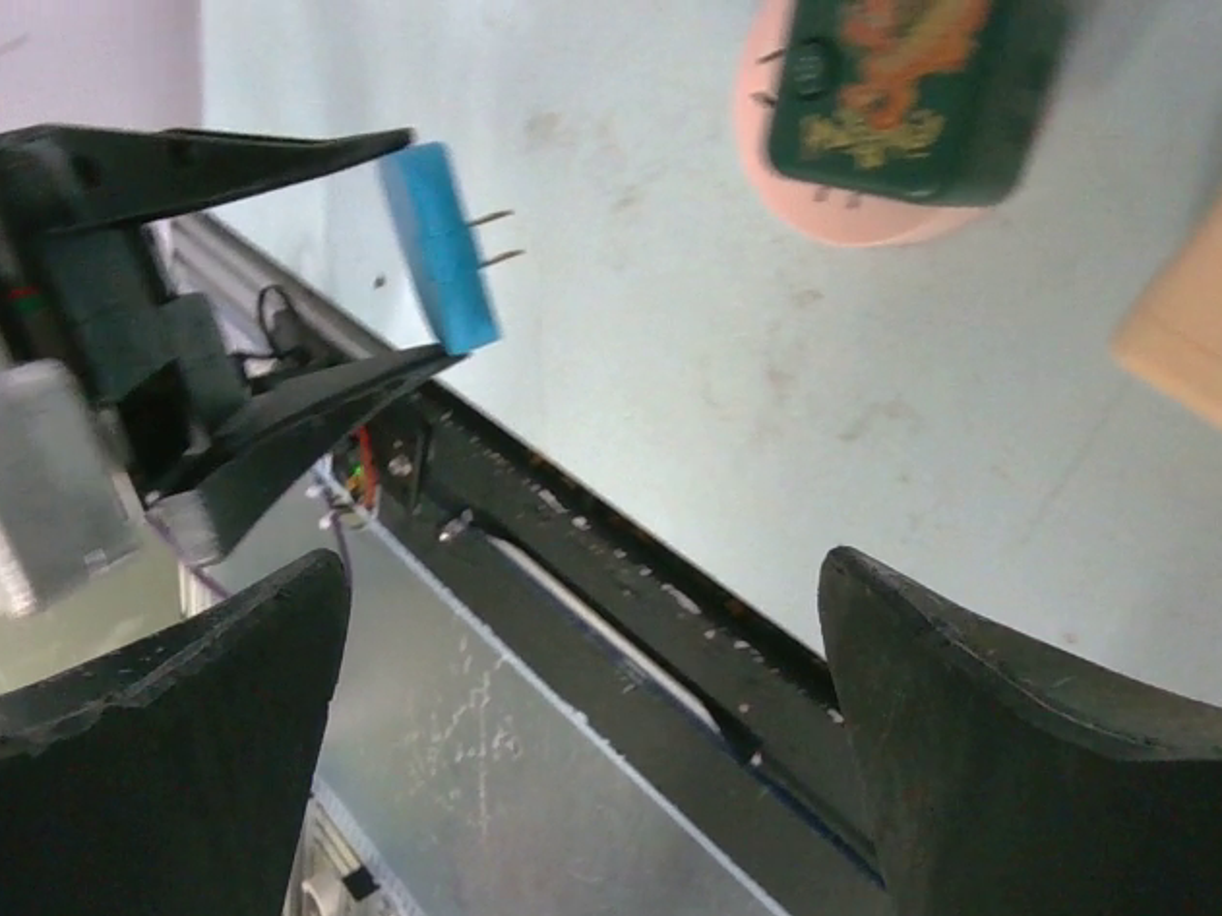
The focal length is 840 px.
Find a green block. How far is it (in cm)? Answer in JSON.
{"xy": [916, 76], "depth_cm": 20.2}
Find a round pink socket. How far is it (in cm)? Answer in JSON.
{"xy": [847, 217], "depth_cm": 28.3}
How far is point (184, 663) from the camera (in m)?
0.09
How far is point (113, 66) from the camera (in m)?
0.67
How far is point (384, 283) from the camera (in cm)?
54.0
